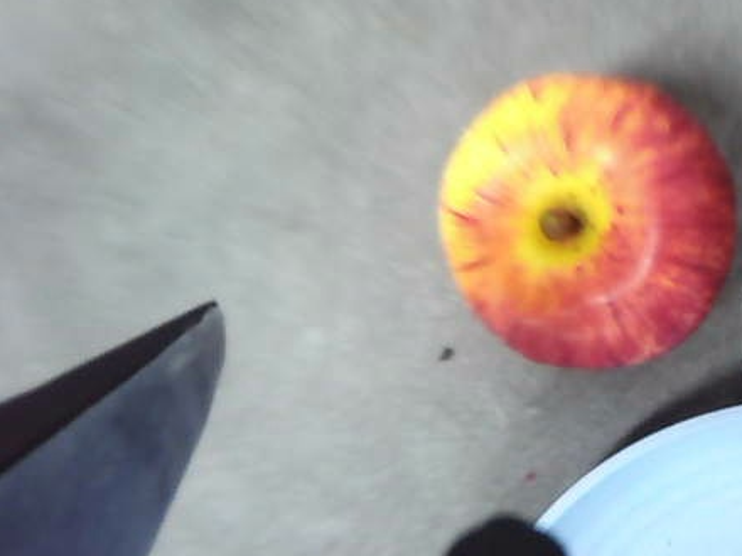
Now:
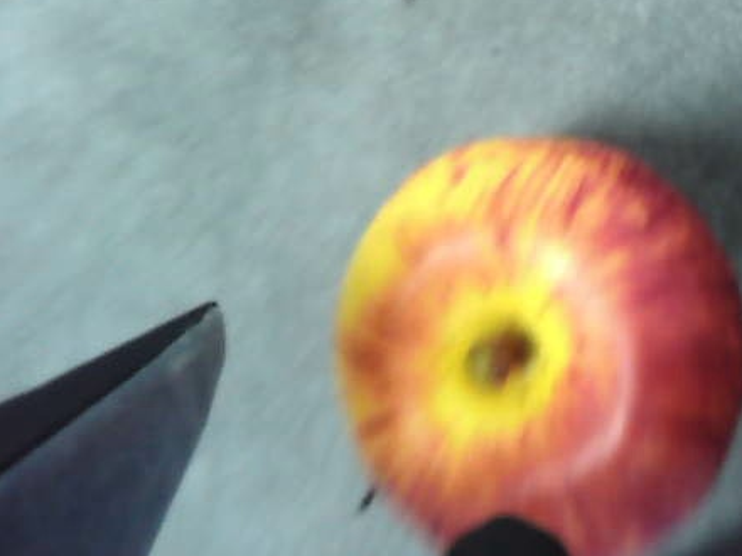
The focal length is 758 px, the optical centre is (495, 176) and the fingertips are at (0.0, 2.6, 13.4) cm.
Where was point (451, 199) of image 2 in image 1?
[532, 109]
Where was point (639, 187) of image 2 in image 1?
[665, 108]
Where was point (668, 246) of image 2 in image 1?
[683, 147]
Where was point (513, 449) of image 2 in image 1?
[571, 279]
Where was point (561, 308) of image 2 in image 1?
[607, 185]
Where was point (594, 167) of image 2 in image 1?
[632, 92]
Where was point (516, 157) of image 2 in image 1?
[577, 84]
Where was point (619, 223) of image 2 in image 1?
[649, 130]
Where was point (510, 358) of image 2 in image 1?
[569, 221]
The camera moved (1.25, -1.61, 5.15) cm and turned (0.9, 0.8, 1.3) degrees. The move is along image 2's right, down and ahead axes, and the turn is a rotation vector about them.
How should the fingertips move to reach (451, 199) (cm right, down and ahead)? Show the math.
Same point in image 1: (532, 109)
Lens distortion: small
With the camera's turn undone = (532, 109) rotated by (-0.9, -0.8, -1.3) degrees = (520, 120)
Shift in y = 120 - 199 = -79 px
Pixels from centre = 120 - 176 = -56 px
Depth = (focal length * move down - pixels from centre * move ahead) / shift = (758 * (-1.61) - (-56) * 5.15) / (-79) = (-1220.38 - (-288.4)) / (-79) = -931.98 / (-79) = 11.8 cm
Right of the camera = (x - centre x) * depth / focal length = (451 - 495) * 11.8 / 758 = -0.7 cm
Down from the camera = (y - centre y) * depth / focal length = (199 - 176) * 11.8 / 758 = 0.4 cm
From the fingertips = (right, down, depth) - fingertips = (-0.7, 0.4, 11.8) - (0.0, 2.6, 13.4) = (-0.7, -2.2, -1.6) cm
Would the fingertips close on that exact spot? no
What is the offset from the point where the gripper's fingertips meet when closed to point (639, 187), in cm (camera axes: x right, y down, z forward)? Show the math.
Same point in image 1: (665, 108)
Lens distortion: small
With the camera's turn undone = (665, 108) rotated by (-0.9, -0.8, -1.3) degrees = (652, 116)
Shift in y = 116 - 187 = -71 px
Pixels from centre = 116 - 176 = -60 px
Depth = (focal length * move down - pixels from centre * move ahead) / shift = (758 * (-1.61) - (-60) * 5.15) / (-71) = (-1220.38 - (-309)) / (-71) = -911.38 / (-71) = 12.8 cm
Right of the camera = (x - centre x) * depth / focal length = (639 - 495) * 12.8 / 758 = 2.4 cm
Down from the camera = (y - centre y) * depth / focal length = (187 - 176) * 12.8 / 758 = 0.2 cm
From the fingertips = (right, down, depth) - fingertips = (2.4, 0.2, 12.8) - (0.0, 2.6, 13.4) = (2.4, -2.4, -0.6) cm
Would the fingertips close on that exact spot? no
